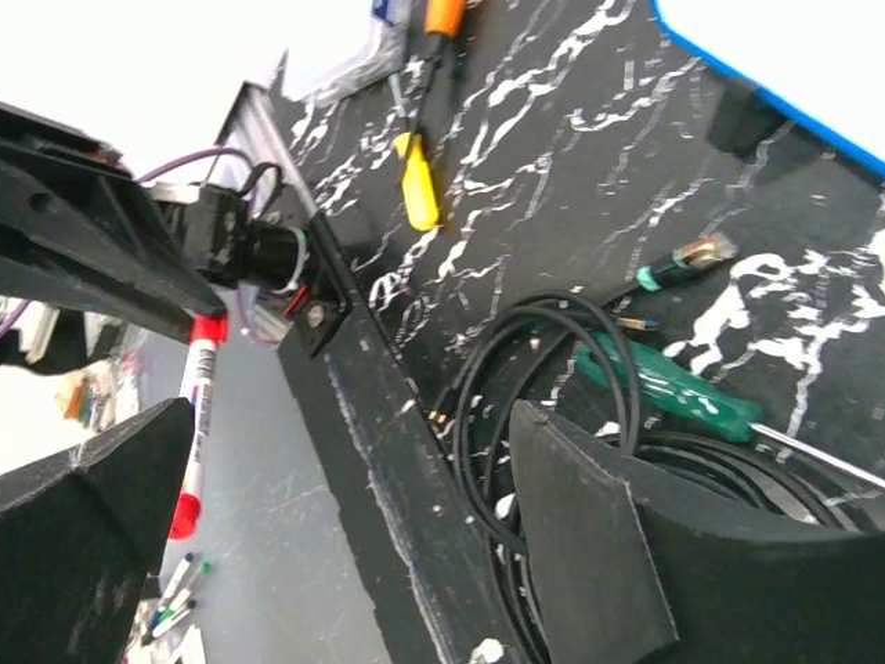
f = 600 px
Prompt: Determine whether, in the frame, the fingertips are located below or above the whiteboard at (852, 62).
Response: Below

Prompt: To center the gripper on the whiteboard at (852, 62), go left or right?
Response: Right

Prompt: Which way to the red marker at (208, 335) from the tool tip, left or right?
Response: Left

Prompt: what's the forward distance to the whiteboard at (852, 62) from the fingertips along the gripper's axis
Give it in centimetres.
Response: 12 cm

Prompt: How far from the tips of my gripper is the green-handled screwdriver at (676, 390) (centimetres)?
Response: 19 cm

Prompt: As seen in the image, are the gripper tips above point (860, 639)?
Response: Yes

